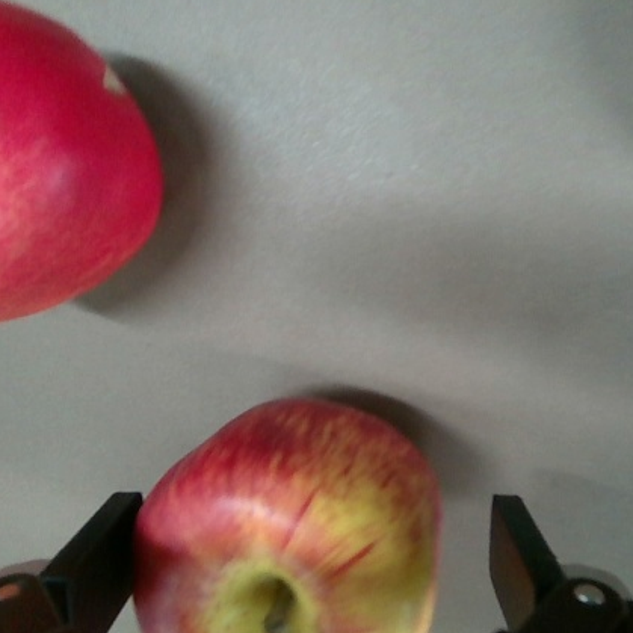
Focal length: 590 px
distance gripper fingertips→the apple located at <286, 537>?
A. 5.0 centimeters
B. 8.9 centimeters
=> A
